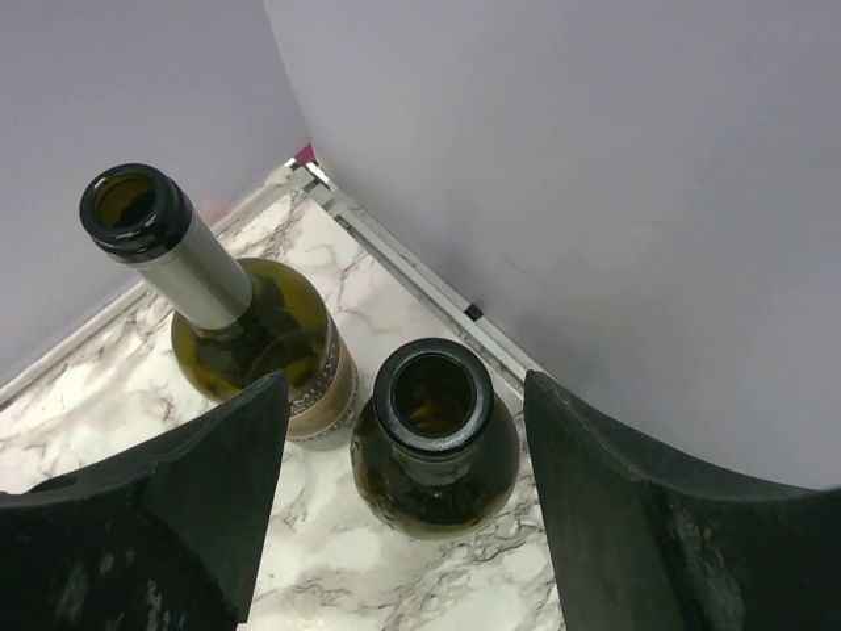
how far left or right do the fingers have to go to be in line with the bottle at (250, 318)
Left by 6.6 centimeters.

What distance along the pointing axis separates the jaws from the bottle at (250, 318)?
5.7 centimeters.

